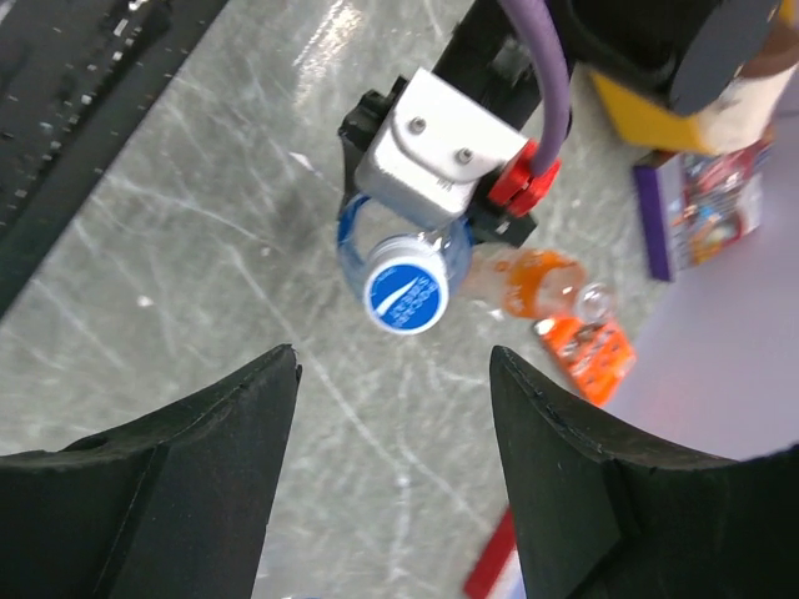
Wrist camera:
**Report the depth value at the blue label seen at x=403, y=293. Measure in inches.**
6.7 in

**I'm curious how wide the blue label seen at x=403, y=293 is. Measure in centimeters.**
2.5 cm

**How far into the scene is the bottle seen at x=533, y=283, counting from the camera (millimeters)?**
377 mm

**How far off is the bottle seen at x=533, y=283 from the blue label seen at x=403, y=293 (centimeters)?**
22.7 cm

